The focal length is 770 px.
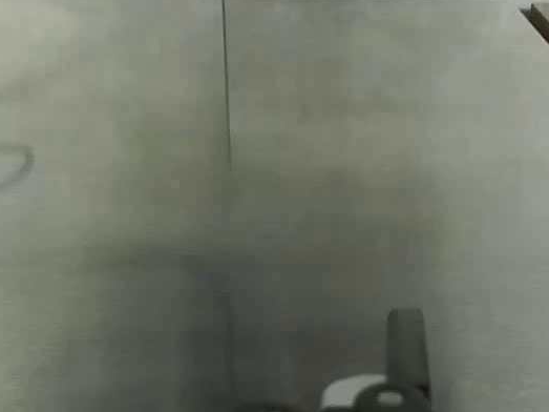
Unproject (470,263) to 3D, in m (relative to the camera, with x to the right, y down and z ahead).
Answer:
(0.099, 0.029, 0.380)

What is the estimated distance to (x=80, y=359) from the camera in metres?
0.330

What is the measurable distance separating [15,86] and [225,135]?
16.4cm

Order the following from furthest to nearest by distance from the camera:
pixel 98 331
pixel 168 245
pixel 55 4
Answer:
pixel 55 4, pixel 168 245, pixel 98 331

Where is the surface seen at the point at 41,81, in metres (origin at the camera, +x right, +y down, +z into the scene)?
(-0.161, -0.087, 0.581)

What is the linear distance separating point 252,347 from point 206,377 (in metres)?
0.025

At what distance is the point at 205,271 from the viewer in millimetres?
380

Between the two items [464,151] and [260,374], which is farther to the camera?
[464,151]

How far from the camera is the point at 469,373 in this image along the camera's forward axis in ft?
1.024

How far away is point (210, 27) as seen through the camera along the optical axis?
0.688 meters

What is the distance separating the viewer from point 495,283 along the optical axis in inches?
14.38

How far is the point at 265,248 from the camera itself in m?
0.396

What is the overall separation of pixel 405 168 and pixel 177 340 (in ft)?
0.635

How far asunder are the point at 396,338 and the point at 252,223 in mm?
273

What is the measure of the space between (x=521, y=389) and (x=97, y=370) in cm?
17.4

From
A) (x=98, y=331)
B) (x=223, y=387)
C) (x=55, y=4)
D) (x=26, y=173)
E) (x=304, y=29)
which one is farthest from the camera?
(x=55, y=4)

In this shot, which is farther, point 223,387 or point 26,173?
point 26,173

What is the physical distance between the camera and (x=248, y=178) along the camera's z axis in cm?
45.8

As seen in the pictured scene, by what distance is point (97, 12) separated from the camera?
71.6cm

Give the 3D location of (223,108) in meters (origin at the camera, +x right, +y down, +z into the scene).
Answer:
(-0.033, -0.066, 0.543)

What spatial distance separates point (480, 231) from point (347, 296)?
9.3 cm

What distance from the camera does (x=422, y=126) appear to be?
0.518 metres

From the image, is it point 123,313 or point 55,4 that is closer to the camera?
point 123,313
